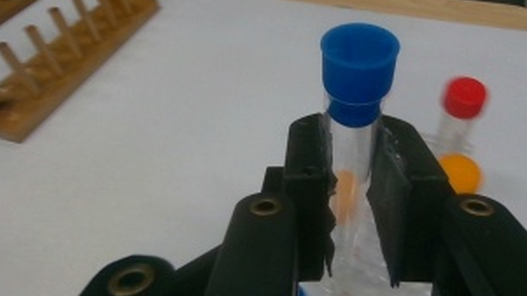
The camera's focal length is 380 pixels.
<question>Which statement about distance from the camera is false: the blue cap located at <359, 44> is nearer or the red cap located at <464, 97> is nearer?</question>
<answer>The red cap is nearer</answer>
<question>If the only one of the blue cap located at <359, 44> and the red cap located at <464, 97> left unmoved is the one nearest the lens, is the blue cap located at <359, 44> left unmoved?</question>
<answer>Yes</answer>
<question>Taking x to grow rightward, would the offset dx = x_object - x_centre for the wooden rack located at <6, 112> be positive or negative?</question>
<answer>Negative</answer>
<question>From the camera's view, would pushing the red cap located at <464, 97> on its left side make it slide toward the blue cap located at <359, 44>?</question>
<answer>No</answer>
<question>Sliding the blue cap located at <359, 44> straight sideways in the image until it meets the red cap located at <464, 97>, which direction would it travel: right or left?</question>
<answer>Right</answer>
